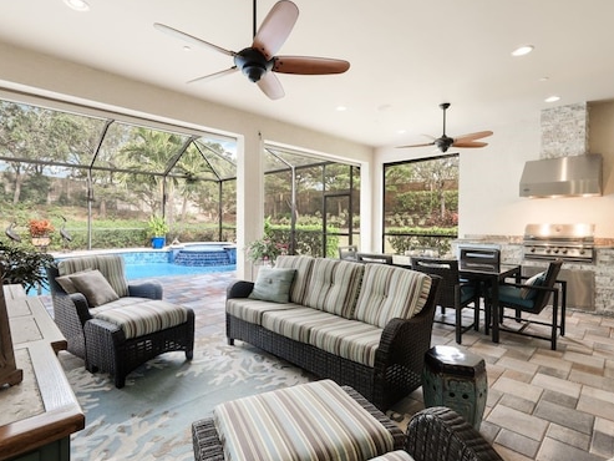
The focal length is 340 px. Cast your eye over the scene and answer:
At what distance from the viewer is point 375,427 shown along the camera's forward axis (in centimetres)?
139

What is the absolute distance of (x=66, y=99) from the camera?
3808 millimetres

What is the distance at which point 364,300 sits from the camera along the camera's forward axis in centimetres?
292

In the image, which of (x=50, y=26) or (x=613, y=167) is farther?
(x=613, y=167)

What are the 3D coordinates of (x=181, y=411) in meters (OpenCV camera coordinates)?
(-0.87, 1.24, 2.29)

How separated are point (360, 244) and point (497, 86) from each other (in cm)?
461

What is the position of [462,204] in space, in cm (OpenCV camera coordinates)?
(303, -50, 673)

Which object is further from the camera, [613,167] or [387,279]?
[613,167]

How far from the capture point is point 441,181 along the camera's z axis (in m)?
7.63

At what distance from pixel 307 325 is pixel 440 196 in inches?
234

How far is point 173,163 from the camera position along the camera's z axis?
8.24m

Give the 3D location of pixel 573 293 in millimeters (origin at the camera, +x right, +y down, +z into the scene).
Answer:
(3947, 934, 5180)

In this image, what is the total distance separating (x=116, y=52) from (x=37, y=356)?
3.63m

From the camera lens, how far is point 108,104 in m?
4.02

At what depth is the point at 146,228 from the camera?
9.02m

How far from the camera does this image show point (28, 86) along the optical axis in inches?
136

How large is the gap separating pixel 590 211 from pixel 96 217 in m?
9.96

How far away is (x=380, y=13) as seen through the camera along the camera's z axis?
2880 mm

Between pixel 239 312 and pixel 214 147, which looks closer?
pixel 239 312

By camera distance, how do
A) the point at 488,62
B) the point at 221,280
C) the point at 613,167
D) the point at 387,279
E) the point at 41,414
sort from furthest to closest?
the point at 221,280
the point at 613,167
the point at 488,62
the point at 387,279
the point at 41,414

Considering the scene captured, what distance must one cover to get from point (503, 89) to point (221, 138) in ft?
13.9

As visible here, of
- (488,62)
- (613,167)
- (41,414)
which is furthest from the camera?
(613,167)

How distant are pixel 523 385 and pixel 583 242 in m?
3.66
